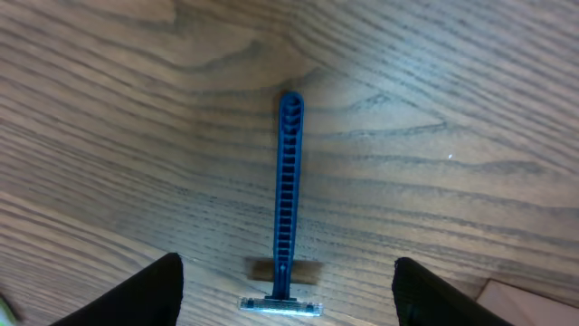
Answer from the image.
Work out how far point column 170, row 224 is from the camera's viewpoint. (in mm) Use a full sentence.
The distance between the lens and point column 170, row 224 is 160 millimetres.
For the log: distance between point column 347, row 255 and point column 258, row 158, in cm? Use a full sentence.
The distance separating point column 347, row 255 and point column 258, row 158 is roughly 7.3 centimetres.
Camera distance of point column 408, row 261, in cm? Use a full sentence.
Seen from the camera, point column 408, row 261 lies at a depth of 8.8 centimetres.
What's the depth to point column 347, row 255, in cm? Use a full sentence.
Relative to the camera, point column 347, row 255 sits at a depth of 16.1 centimetres.
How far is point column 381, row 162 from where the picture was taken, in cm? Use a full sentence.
The distance from the camera to point column 381, row 162 is 14.6 centimetres.
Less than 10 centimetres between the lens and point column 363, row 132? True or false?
False.
